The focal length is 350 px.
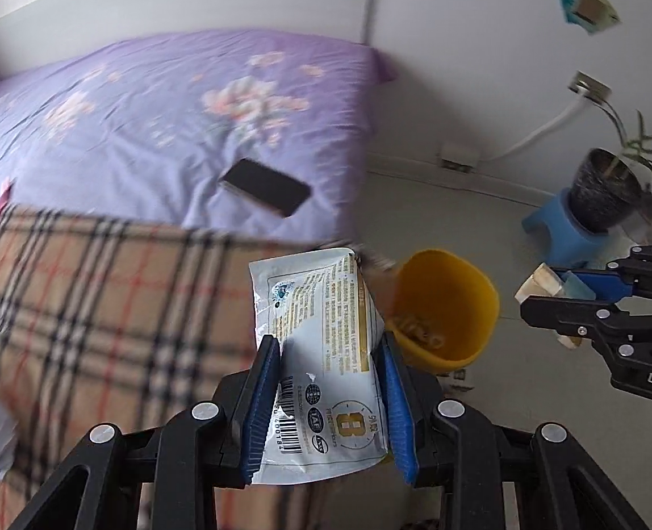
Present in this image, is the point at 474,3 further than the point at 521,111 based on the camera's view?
No

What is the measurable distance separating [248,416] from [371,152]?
1229 mm

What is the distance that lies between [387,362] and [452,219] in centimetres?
118.9

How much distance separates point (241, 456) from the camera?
0.07m

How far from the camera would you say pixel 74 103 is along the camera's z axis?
76.1 centimetres

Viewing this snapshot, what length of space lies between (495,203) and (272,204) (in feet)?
3.39

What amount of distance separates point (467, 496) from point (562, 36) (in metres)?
1.14

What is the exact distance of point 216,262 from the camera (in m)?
0.21

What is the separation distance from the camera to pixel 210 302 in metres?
0.20

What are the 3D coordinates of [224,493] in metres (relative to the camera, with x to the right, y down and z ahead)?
(-0.052, 0.117, 0.146)

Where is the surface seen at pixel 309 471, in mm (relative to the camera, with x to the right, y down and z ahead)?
(-5, 65, 96)

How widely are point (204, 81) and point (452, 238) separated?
0.92 metres

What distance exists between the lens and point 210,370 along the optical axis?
0.589ft

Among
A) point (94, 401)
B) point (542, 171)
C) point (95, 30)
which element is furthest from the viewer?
point (542, 171)

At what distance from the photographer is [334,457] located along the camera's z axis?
9.7 cm

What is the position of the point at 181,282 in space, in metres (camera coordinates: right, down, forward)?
(-0.091, 0.011, 0.206)

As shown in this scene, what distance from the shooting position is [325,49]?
0.80 metres

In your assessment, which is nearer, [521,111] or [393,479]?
[393,479]

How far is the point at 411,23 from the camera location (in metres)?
0.78

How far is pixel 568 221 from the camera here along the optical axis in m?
0.94

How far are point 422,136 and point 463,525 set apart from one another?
3.981ft

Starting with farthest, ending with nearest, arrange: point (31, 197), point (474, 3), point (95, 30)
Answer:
point (95, 30), point (474, 3), point (31, 197)

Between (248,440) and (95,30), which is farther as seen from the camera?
(95,30)
